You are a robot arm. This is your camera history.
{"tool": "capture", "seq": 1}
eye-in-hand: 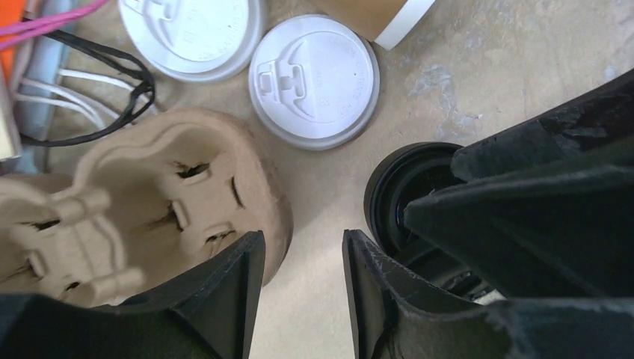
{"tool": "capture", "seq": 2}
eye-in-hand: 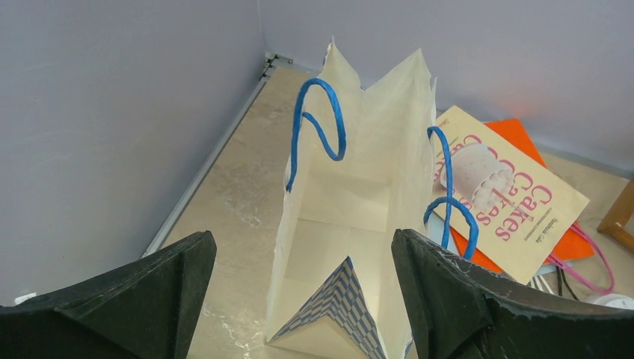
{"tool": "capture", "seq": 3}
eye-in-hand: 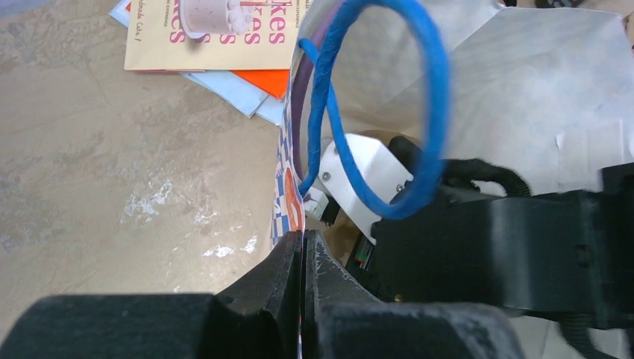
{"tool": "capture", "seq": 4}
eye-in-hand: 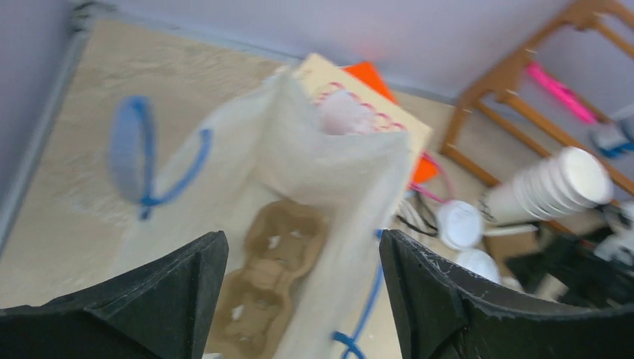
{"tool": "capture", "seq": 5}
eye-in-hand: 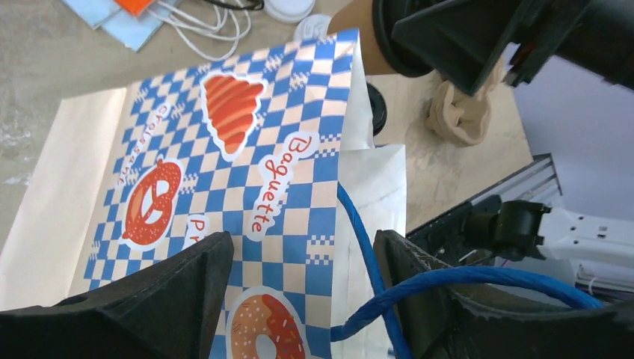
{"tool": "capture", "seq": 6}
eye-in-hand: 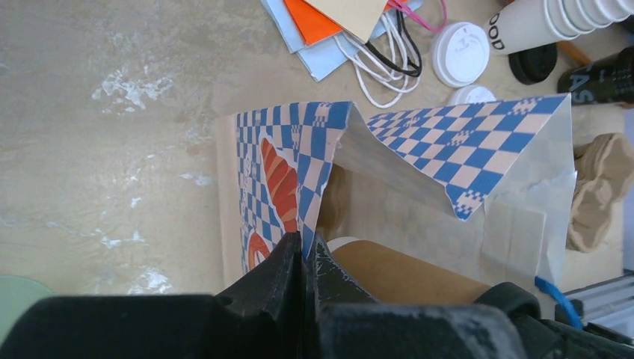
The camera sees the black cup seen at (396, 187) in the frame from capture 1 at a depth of 20 centimeters.
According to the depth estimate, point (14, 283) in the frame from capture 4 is 37 centimeters from the camera.
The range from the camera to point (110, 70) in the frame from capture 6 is 33 centimeters.
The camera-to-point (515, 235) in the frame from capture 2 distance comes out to 48 centimeters.
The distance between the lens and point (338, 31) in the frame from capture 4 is 58 centimeters.
